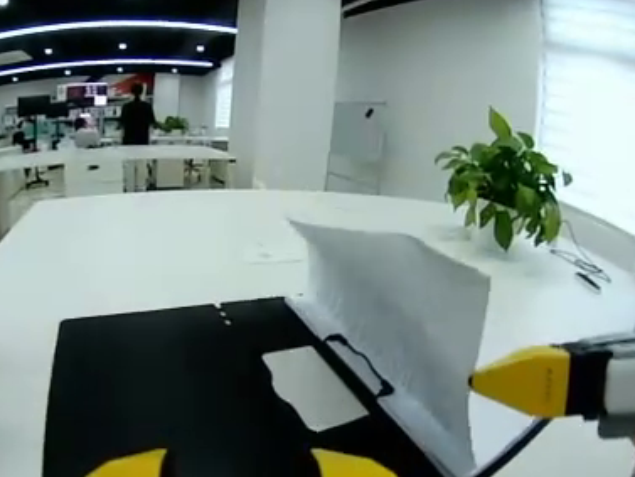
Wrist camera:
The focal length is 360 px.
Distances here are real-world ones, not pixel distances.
Can you estimate how far the point at (374, 86) is from the point at (245, 75)?
Answer: ~1.42 metres.
Can you estimate how far the point at (186, 98) is from the point at (201, 103)?
Answer: ~0.38 metres.
Can you estimate how far the point at (287, 155) is from the point at (314, 105)?
Answer: ~0.53 metres.
Which is farther out, the point at (287, 155) or the point at (266, 334)?
Answer: The point at (287, 155).
Taking 9.6 metres as the threshold, is the point at (201, 103) beyond it from the camera? Write 1 for yes and 0 for no.
Answer: 0
Would you say the point at (374, 86) lies more than 6 metres from where the camera is? Write 1 for yes and 0 for no.
Answer: 0
hey which is further back, the point at (314, 105) or the point at (186, 98)
Answer: The point at (186, 98).
Distance of the point at (245, 75) from the lens?
Answer: ~2.86 metres.
